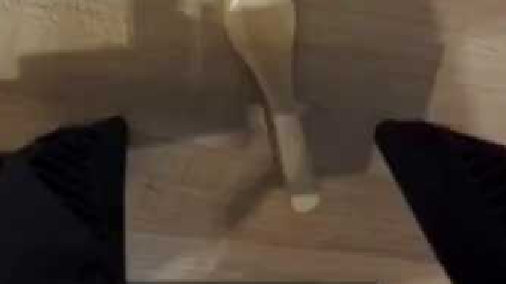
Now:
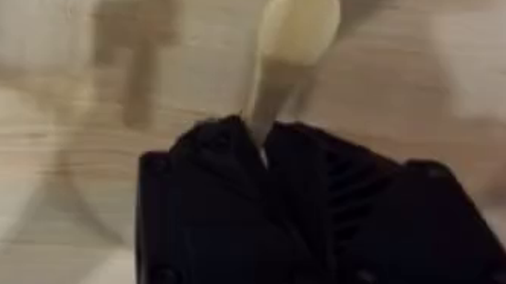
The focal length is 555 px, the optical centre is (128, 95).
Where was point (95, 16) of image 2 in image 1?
[43, 2]
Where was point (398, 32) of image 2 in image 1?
[417, 53]
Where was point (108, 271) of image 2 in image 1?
out of view
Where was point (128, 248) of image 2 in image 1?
out of view
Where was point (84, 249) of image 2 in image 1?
out of view
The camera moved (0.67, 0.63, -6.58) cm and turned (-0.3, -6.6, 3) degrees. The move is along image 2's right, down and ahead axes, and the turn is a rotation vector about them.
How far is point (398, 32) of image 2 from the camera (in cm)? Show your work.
In image 1: (417, 53)
Lens distortion: small
Corrected for the turn = (417, 53) rotated by (0.3, 6.6, -3) degrees = (501, 29)
Shift in x = 501 - 398 = 103 px
Pixels from centre = 501 - 128 = 373 px
Depth = (focal length × move right - pixels from centre × move ahead) / shift = (555 × 0.67 - 373 × (-6.58)) / 103 = (371.85 - (-2454.34)) / 103 = 2826.19 / 103 = 27.4 cm
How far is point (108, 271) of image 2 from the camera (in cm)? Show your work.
In image 1: out of view, so can't triangulate
Estimated depth ≈ 32.0 cm
